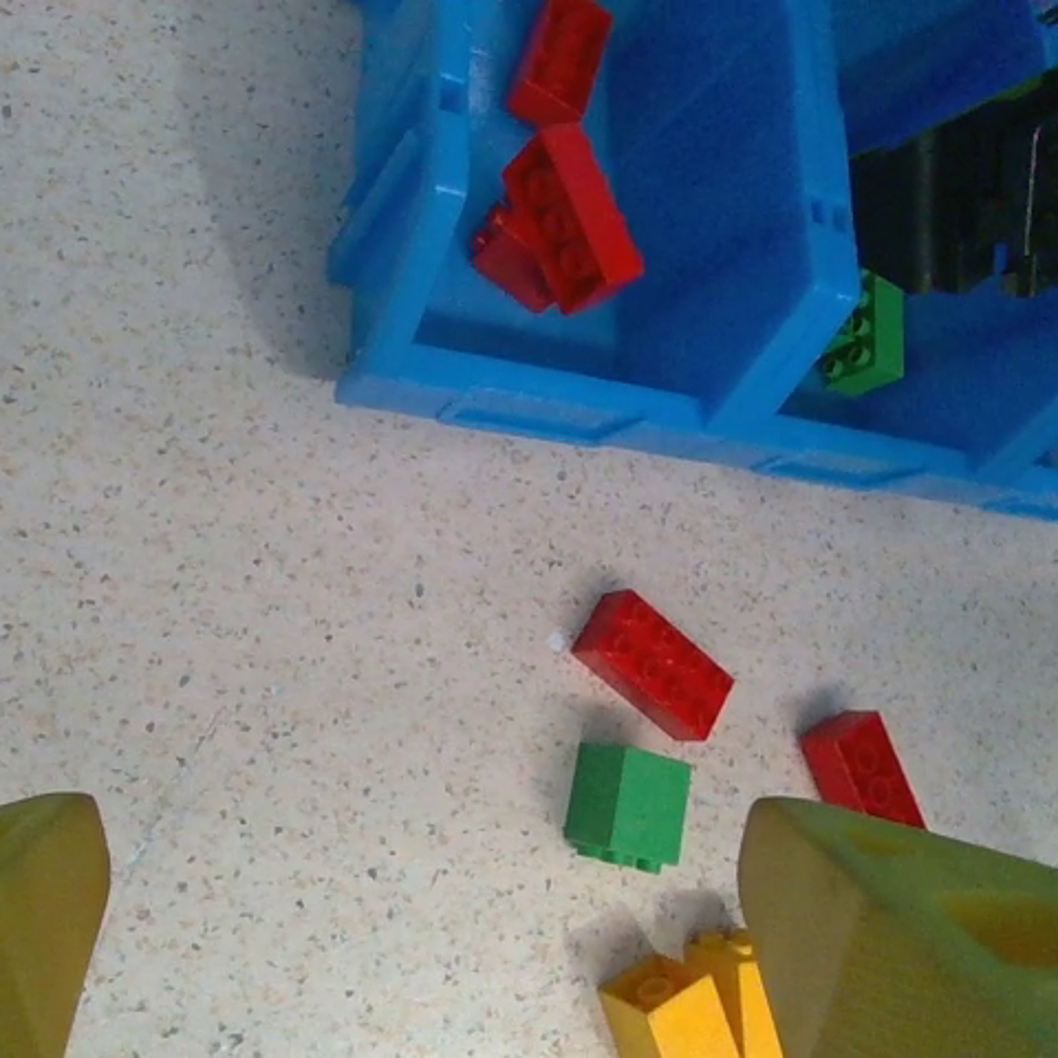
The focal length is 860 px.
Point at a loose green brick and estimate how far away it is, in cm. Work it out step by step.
Location: (627, 805)
Opposite edges: (618, 864), (639, 747)
Apparent size = √((639 - 618)² + (864 - 747)²) = 119 px
Real size ≈ 4.3 cm
Depth = focal length × real size / apparent size = 860 × 4.3 / 119 = 31.1 cm
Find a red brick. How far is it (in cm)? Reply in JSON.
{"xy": [651, 664], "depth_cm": 34.5}
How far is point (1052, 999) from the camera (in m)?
0.055
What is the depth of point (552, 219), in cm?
33.2
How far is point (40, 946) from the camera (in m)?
0.080
